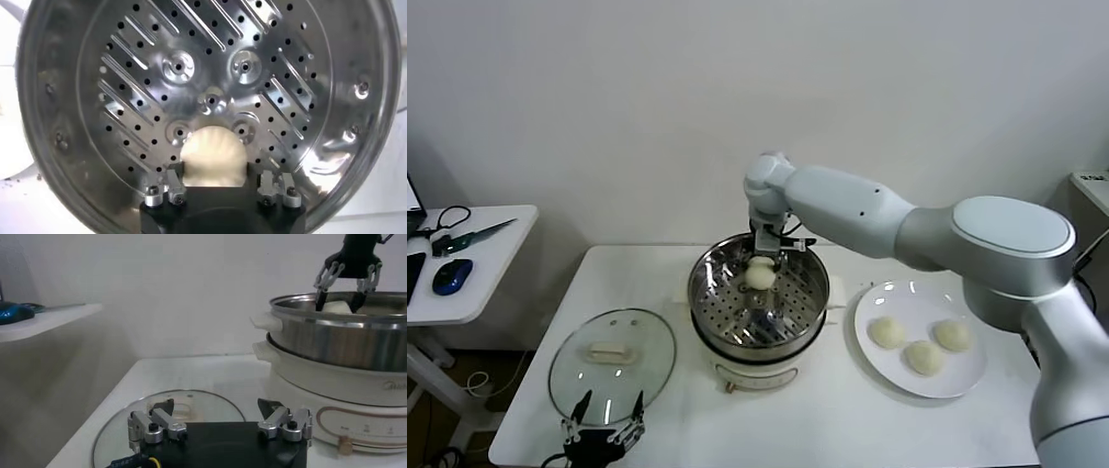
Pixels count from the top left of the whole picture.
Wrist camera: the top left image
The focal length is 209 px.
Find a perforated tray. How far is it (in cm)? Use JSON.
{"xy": [210, 83], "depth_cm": 22.6}
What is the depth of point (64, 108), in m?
0.192
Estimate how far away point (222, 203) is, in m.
0.147
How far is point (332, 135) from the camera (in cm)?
23.3
